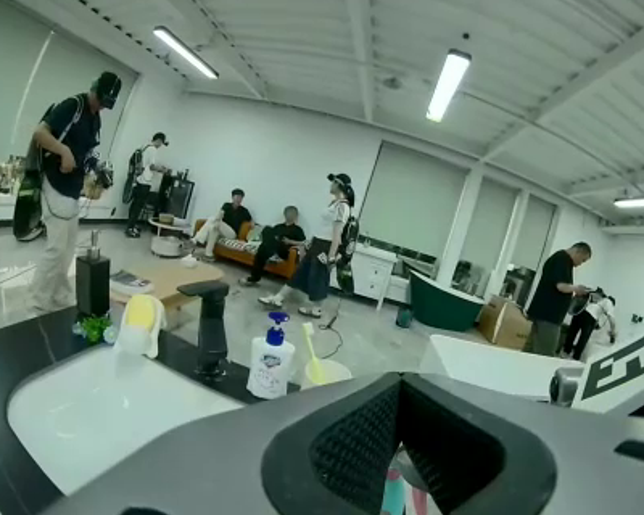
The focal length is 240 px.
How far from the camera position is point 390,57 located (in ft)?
6.55

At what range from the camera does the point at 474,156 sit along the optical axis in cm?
301.3

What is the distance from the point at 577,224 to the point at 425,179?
9.625 feet

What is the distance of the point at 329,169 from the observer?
370.5 centimetres

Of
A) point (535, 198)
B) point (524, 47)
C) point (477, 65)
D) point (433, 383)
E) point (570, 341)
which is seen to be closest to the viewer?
point (433, 383)

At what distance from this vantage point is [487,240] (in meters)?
3.33

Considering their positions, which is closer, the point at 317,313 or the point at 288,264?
the point at 317,313

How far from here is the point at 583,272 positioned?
2.70 m

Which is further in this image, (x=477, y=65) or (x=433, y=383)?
(x=477, y=65)

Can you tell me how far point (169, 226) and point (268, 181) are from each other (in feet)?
5.23

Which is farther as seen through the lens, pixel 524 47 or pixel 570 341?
pixel 570 341

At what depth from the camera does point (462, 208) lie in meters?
3.32

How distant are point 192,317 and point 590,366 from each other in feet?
7.58

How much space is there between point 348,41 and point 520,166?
3.05 m

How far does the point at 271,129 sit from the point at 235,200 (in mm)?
1310

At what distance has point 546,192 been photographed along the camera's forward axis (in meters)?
2.88

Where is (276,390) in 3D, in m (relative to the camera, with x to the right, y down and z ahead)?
(-0.091, 0.234, 0.415)

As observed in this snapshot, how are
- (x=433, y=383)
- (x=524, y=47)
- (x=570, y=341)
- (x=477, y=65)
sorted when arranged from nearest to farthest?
(x=433, y=383), (x=524, y=47), (x=477, y=65), (x=570, y=341)

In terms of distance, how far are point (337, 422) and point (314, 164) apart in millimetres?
3976

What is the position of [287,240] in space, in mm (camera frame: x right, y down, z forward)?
(-465, -225, 3332)

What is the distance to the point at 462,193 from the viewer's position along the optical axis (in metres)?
3.31

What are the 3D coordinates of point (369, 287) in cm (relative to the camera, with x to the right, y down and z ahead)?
(62.8, 40.6, 321.9)

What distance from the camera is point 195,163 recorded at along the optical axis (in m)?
4.18
